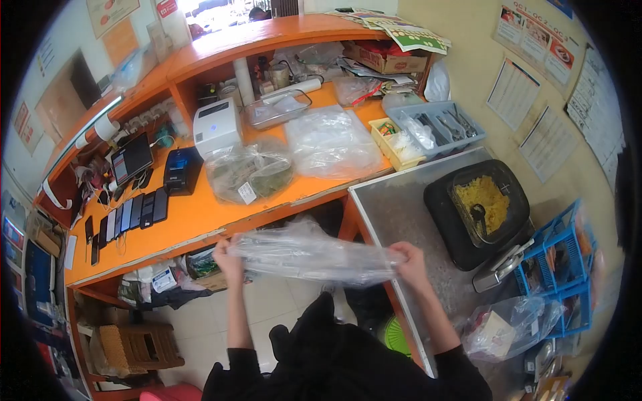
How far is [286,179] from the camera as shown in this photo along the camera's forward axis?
26.30 inches

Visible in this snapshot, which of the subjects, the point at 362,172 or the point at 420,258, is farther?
the point at 362,172

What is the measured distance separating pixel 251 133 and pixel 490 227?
1003 mm

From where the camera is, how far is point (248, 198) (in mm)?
594

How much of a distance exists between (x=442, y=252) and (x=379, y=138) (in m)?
0.47

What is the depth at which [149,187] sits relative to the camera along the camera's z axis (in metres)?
0.67

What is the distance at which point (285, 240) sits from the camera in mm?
418

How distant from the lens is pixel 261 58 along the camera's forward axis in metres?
0.84

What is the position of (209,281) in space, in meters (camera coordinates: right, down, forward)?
(-0.593, 0.457, 0.973)

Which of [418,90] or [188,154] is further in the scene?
[418,90]

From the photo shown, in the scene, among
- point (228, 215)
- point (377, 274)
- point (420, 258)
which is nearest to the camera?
point (420, 258)

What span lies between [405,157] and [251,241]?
544 mm

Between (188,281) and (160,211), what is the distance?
0.59 metres

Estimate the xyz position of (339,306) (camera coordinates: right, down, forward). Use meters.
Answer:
(0.140, 0.646, 1.125)

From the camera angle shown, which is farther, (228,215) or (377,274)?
(228,215)

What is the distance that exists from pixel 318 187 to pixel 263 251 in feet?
1.07

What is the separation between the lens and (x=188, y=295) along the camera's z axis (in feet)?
3.43

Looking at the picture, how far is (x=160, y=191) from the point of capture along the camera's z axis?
2.156 ft

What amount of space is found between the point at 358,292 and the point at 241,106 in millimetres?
1181

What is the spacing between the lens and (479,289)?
44.8cm

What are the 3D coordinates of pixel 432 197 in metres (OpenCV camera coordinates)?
(0.386, -0.006, 0.613)

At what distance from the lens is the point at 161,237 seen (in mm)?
577

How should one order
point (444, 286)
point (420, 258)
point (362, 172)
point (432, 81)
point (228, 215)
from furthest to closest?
point (432, 81) → point (362, 172) → point (228, 215) → point (444, 286) → point (420, 258)
